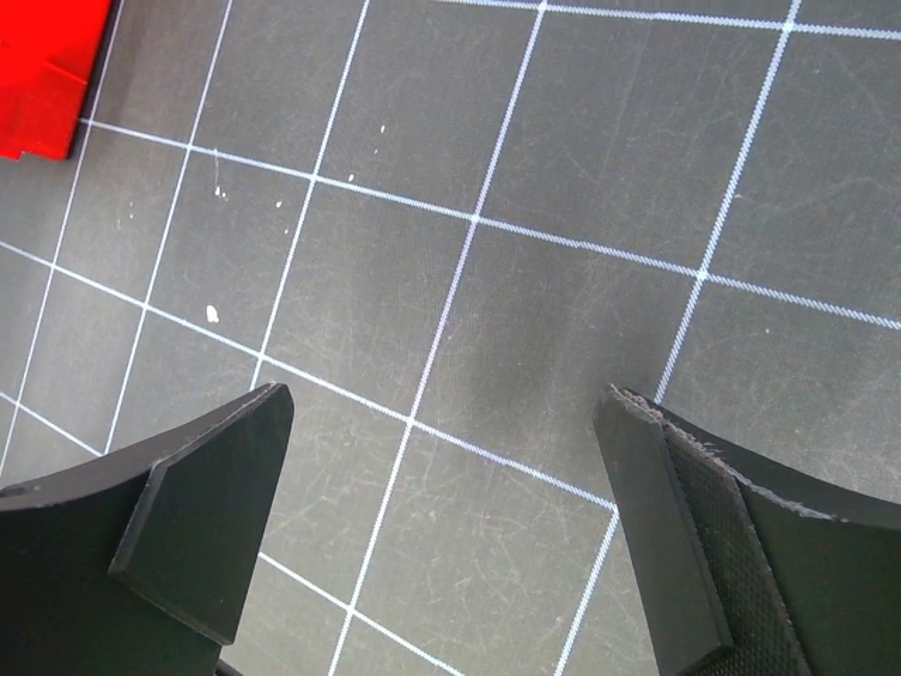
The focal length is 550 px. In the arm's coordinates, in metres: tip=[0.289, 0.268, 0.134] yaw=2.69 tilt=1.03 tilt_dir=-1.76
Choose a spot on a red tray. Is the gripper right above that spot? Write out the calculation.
Red tray: pixel (48, 35)
Spot straight below the gripper: (548, 401)
Gap right in the picture ≈ -0.313 m
Gap up in the picture ≈ 0.234 m
Picture right, in the arm's axes = (cos(yaw), sin(yaw)) = (cos(2.69), sin(2.69)) = (-0.900, 0.436)
Picture up, in the arm's axes = (-sin(yaw), cos(yaw)) = (-0.436, -0.900)
Move = gap right × picture right + gap up × picture up = -0.313 × (-0.900, 0.436) + 0.234 × (-0.436, -0.900) = (0.180, -0.347) m
New position = tip + move = (0.289, 0.268) + (0.180, -0.347) = (0.469, -0.079) m
Length of the move = √(0.180² + (-0.347)²) = 0.391 m
Lined up (within 0.02 m)? 0.391 ≥ 0.02, so no
